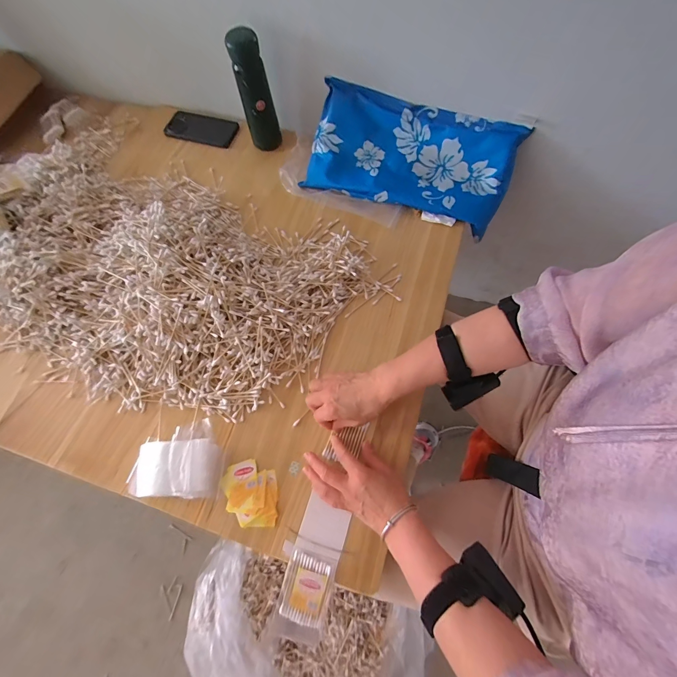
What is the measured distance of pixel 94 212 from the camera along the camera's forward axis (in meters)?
0.582

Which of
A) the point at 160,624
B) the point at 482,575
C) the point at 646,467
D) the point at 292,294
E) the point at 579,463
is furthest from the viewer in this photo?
the point at 160,624

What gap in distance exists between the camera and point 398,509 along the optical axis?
15.25 inches

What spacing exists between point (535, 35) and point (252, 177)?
1.546 ft

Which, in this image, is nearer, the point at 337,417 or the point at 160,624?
the point at 337,417

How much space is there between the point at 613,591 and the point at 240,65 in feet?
2.486

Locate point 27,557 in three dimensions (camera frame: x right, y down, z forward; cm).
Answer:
(-82.8, 58.4, 85.4)

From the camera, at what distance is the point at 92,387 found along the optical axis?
0.499 metres

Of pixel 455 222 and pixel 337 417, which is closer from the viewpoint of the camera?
pixel 337 417

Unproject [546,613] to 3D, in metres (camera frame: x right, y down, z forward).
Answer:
(0.232, 0.306, 0.358)

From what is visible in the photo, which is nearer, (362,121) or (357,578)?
(357,578)

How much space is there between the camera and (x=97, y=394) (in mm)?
496

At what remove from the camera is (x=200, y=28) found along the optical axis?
22.32 inches

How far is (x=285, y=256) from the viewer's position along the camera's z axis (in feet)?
1.843

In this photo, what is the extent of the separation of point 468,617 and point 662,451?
0.228m

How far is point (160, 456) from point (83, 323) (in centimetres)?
26.2

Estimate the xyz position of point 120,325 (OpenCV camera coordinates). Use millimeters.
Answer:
(-332, -20, 488)

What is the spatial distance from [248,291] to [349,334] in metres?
0.172

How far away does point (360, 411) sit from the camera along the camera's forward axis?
408mm

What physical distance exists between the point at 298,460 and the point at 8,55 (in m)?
1.054

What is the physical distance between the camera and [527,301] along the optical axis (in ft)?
1.069

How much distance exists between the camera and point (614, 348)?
0.849 ft

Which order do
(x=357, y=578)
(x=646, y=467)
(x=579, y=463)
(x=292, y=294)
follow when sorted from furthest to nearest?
(x=292, y=294) → (x=357, y=578) → (x=579, y=463) → (x=646, y=467)
